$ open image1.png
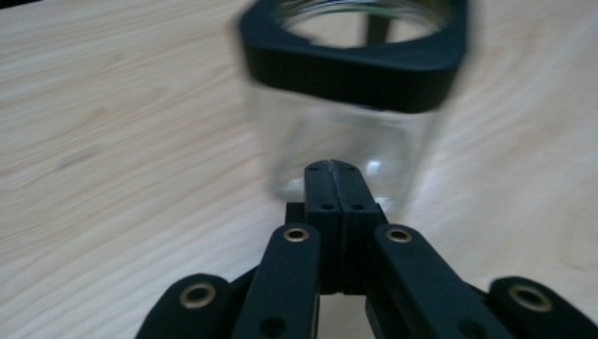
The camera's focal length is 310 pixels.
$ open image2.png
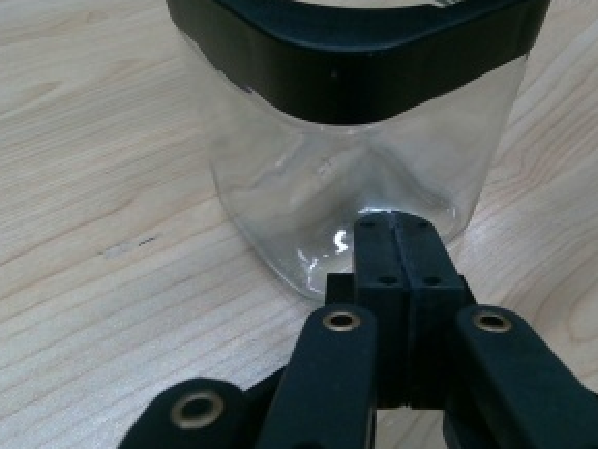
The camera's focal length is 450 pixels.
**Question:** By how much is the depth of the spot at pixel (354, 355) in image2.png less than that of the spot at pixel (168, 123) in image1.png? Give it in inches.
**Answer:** 4.9in.

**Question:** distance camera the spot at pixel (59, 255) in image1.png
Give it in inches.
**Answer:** 5.4in.

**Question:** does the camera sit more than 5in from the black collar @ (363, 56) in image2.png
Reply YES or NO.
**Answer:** NO.

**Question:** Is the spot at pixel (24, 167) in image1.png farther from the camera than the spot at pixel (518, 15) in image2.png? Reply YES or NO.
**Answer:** YES.

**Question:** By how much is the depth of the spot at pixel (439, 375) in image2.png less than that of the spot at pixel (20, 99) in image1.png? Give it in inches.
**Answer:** 5.2in.

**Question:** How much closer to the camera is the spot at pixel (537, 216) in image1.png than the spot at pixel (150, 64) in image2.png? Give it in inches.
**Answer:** 3.4in.

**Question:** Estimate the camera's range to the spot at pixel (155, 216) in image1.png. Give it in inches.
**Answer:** 5.8in.

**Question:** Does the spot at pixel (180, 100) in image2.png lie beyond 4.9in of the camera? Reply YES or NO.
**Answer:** YES.

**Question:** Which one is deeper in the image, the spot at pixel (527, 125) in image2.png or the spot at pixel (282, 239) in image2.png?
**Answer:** The spot at pixel (527, 125) in image2.png.

